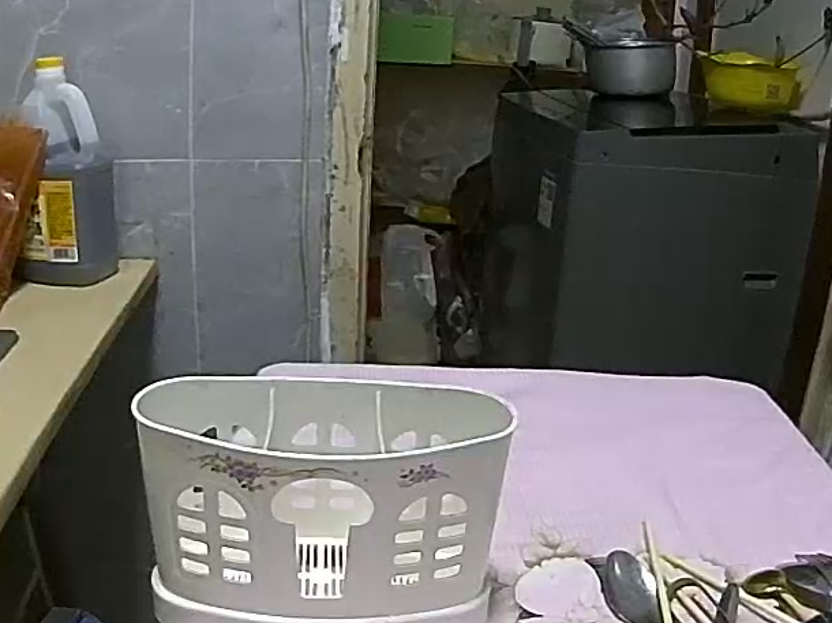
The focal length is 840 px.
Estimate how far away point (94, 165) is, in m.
0.82
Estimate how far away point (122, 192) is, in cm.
91.7
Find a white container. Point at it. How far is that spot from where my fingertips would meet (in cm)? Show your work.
Where the fingertips would meet: at (449, 601), depth: about 13.1 cm
White container: at (317, 511), depth: about 38.8 cm
Ahead = object depth - fingertip depth = 38.8 - 13.1 = 25.7 cm
Right of the fingertips: about -6.2 cm
Down from the fingertips: about 2.6 cm
Straight-line distance = sqrt(ahead^2 + right^2 + down^2) = sqrt(25.7^2 + (-6.2)^2 + 2.6^2) = 26.6 cm
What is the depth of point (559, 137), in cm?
138.0
